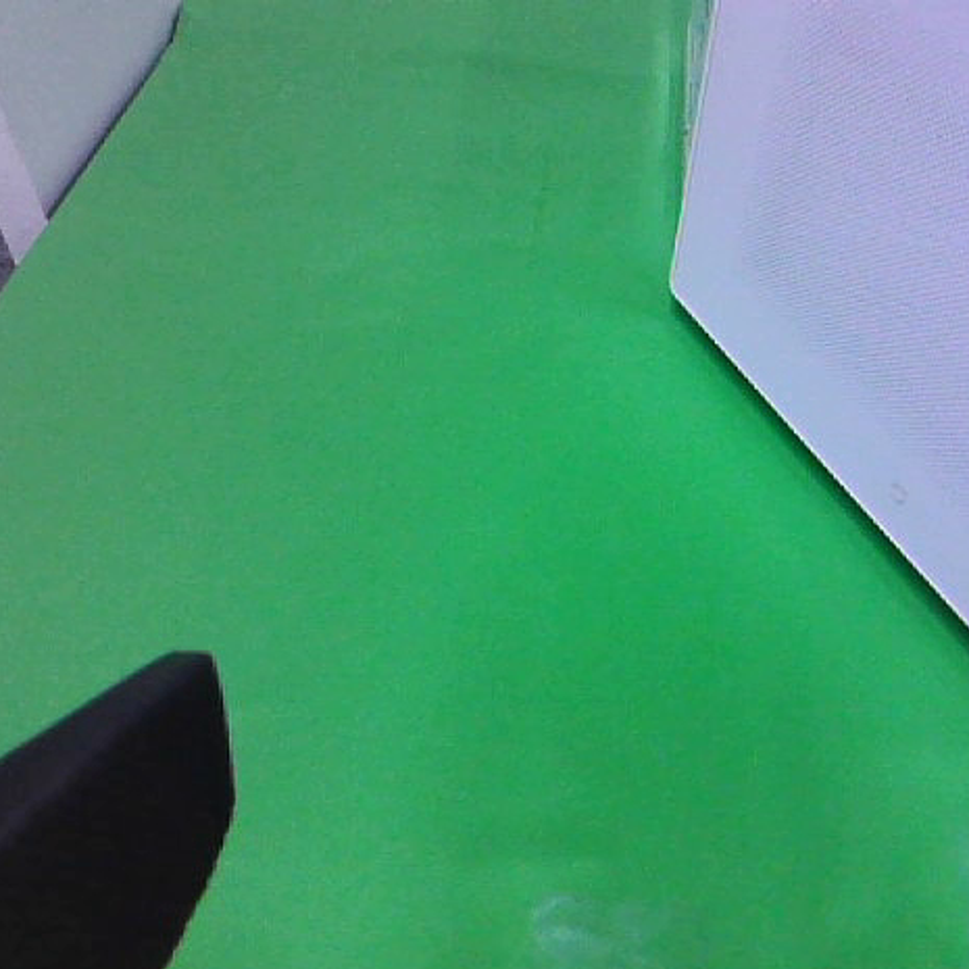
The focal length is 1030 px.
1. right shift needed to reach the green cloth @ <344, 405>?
no
